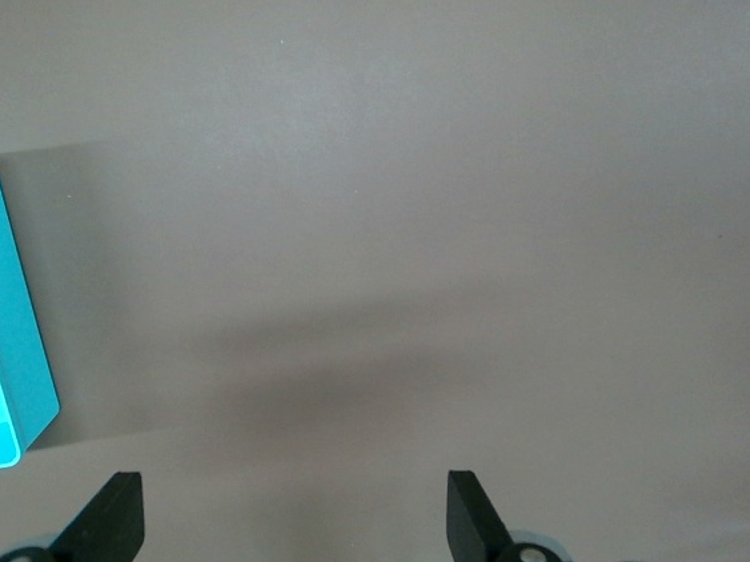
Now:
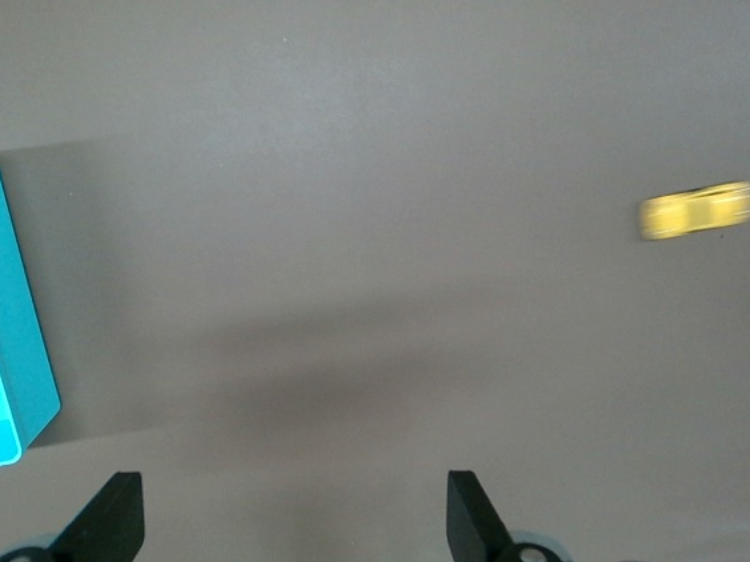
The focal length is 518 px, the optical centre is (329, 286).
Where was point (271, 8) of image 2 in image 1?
[268, 11]
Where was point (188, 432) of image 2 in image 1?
[187, 434]
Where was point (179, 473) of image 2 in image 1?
[178, 475]
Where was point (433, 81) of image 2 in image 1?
[430, 83]
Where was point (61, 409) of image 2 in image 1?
[61, 411]
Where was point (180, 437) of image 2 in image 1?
[179, 439]
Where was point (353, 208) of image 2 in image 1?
[351, 209]
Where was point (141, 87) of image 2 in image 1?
[139, 89]
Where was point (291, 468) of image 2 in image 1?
[290, 469]
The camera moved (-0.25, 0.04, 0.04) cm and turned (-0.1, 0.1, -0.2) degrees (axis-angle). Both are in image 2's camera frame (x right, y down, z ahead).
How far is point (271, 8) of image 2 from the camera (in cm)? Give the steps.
In image 1: (268, 11)
Lens distortion: small
With the camera's turn undone = (268, 11) rotated by (0.1, -0.1, 0.2) degrees = (268, 10)
Parallax in x = 268 - 271 = -3 px, too small to triangulate
Depth: about 53.1 cm
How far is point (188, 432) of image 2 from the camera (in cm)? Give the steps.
In image 1: (187, 434)
Lens distortion: small
With the camera's turn undone = (187, 434) rotated by (0.1, -0.1, 0.2) degrees = (186, 433)
Parallax in x = 186 - 188 = -2 px, too small to triangulate
Depth: about 62.2 cm
